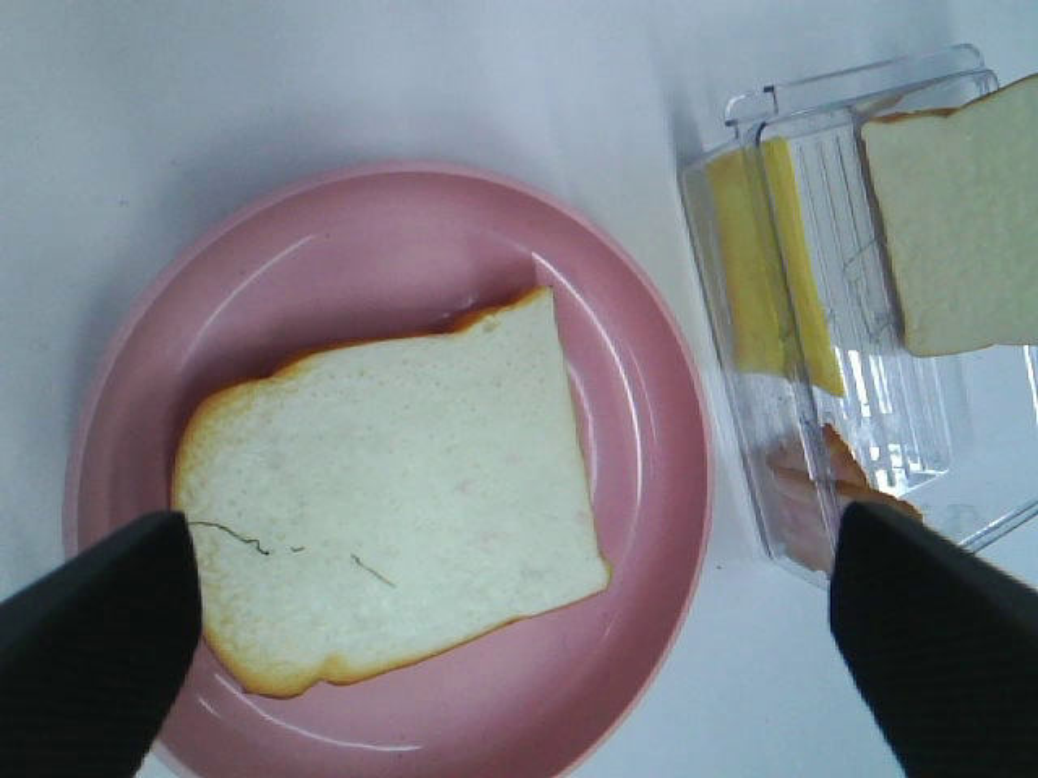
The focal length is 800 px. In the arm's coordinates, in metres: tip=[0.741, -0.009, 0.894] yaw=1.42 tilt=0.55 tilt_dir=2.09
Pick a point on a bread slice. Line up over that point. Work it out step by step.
Bread slice: at (383, 501)
Going straight down, the gripper lands at: (316, 442)
Error right in the image ≈ 0.020 m
Error up in the image ≈ -0.019 m
Image right, in the arm's axes = (cos(yaw), sin(yaw)) = (cos(1.42), sin(1.42)) = (0.150, 0.989)
Image up, in the arm's axes = (-sin(yaw), cos(yaw)) = (-0.989, 0.150)
Move = error right × image right + error up × image up = 0.020 × (0.150, 0.989) + (-0.019) × (-0.989, 0.150) = (0.022, 0.017) m
Goal = tip + move = (0.741, -0.009) + (0.022, 0.017) = (0.763, 0.008) m
Distance to move = √(0.022² + 0.017²) = 0.028 m
Lined up to begin with (within 0.02 m)? 0.028 ≥ 0.02, so no
